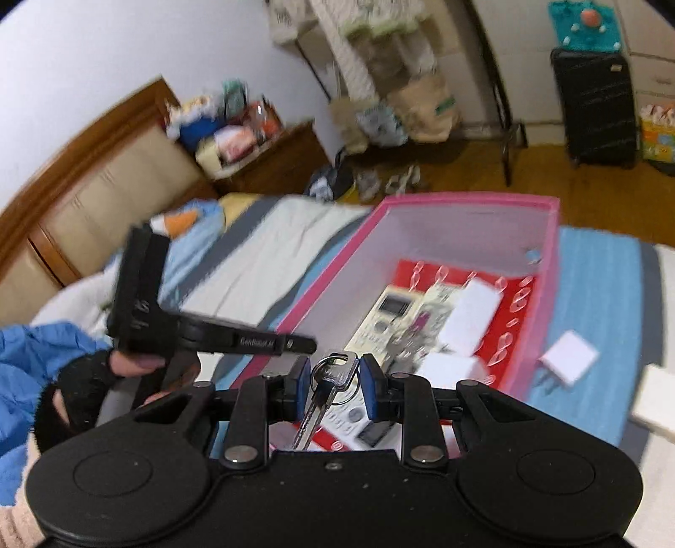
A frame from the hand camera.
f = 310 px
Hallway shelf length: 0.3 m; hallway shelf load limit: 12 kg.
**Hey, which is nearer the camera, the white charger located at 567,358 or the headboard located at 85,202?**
The white charger.

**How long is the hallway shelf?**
0.3 m

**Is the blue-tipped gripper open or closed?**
It is closed on something metal.

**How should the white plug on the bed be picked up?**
By its body, not the prongs

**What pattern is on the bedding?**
Wide stripes

